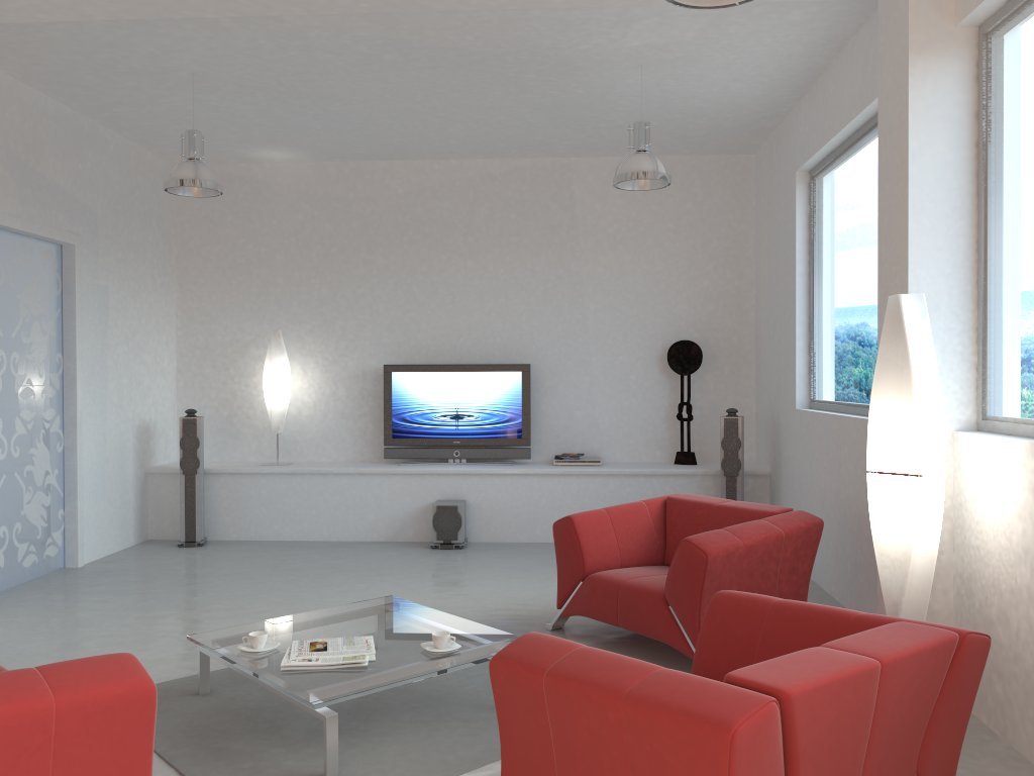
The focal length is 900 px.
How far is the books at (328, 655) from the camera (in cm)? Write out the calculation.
Opposite edges: (283, 656), (375, 651)
Actual size ≈ 38.3 cm
Apparent size = √((375 - 283)² + (656 - 651)²) = 92 px
Depth = focal length × actual size / apparent size = 900 × 38.3 / 92 = 374.7 cm
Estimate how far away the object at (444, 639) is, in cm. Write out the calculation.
Opposite edges: (421, 645), (460, 645)
Actual size ≈ 16.8 cm
Apparent size = 460 - 421 = 39 px
Depth = focal length × actual size / apparent size = 900 × 16.8 / 39 = 387.7 cm
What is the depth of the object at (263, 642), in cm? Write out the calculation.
Opposite edges: (239, 644), (280, 644)
Actual size ≈ 17.7 cm
Apparent size = 280 - 239 = 41 px
Depth = focal length × actual size / apparent size = 900 × 17.7 / 41 = 388.5 cm
